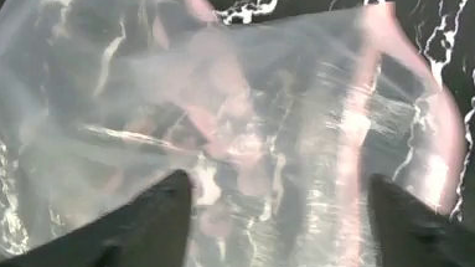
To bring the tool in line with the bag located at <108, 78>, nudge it left.
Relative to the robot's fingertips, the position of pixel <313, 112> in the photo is higher.
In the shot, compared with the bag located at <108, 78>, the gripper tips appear lower.
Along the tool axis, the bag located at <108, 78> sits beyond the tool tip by 162 mm.
